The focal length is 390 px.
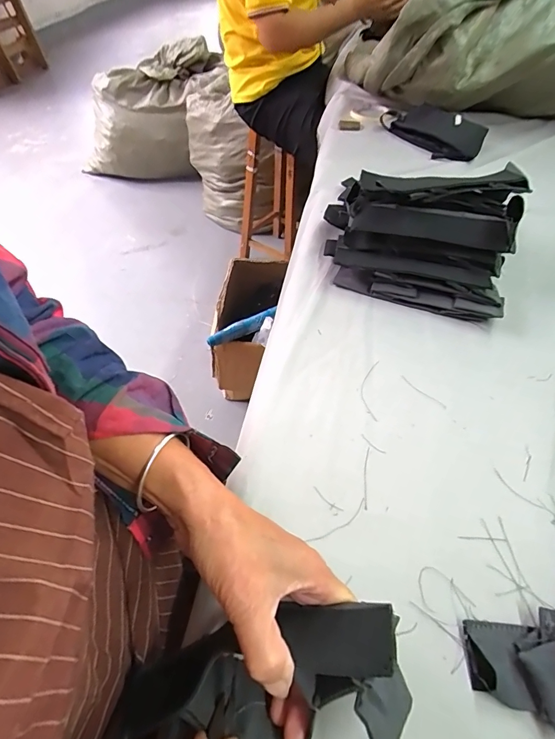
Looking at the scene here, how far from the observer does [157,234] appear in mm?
1858

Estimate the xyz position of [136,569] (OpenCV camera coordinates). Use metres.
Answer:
(-0.109, 0.154, 0.303)

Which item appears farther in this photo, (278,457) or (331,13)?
(331,13)

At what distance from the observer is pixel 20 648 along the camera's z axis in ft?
0.45

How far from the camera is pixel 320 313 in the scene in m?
0.47

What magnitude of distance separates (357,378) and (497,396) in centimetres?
14.1

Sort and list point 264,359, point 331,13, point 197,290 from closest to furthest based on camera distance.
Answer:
point 264,359
point 331,13
point 197,290

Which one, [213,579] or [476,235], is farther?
[476,235]

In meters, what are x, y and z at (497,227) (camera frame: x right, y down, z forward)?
(0.266, -0.172, 0.477)

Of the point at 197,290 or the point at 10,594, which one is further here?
the point at 197,290

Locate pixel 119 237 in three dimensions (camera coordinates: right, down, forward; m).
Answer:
(-0.751, -0.631, 1.878)

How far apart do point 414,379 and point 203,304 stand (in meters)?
1.25

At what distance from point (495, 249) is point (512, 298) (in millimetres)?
64

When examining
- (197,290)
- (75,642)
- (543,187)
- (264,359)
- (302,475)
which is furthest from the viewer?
(197,290)

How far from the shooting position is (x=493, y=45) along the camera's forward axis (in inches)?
32.48

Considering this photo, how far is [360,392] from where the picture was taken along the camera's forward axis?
15.68 inches

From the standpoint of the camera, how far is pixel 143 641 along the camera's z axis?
28.9 cm

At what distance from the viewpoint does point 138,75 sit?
2038 millimetres

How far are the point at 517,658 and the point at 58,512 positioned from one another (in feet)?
0.96

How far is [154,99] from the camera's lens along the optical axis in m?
2.04

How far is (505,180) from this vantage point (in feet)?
1.68

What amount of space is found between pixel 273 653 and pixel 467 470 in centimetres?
23.5

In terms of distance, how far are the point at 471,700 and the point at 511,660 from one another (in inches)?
1.44
